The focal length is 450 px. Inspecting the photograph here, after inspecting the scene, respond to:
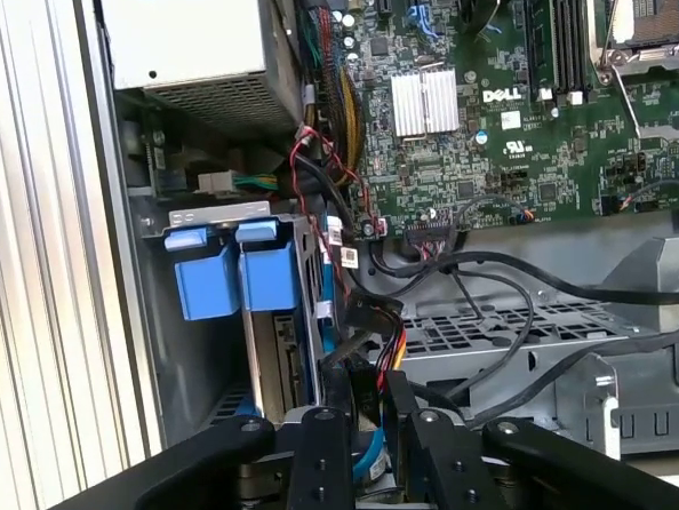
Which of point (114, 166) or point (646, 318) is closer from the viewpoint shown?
point (114, 166)

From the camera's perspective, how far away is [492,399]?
256mm

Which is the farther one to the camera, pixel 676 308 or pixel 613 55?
pixel 613 55

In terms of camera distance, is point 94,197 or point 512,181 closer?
point 512,181

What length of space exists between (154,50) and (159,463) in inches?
6.12

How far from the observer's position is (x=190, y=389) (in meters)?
0.240

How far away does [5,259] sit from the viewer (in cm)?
35.8

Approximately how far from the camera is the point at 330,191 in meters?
0.252

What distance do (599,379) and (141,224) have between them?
21.1cm

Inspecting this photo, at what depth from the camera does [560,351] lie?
0.250m

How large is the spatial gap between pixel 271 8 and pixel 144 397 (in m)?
0.185

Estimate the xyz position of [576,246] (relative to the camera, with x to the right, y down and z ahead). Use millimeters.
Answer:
(177, -6, 337)

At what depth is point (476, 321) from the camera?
12.35 inches

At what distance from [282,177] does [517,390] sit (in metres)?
0.190

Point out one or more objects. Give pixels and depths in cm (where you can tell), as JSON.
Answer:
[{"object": "grey drive cage", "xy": [504, 325], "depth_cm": 29.7}, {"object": "black wire plug", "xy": [369, 317]}, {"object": "disk", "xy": [276, 361], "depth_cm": 20.5}, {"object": "motherboard", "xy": [470, 144], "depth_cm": 31.8}]

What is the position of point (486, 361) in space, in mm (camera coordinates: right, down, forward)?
(83, 60, 256)

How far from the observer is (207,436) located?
0.103m

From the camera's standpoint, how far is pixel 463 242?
335mm
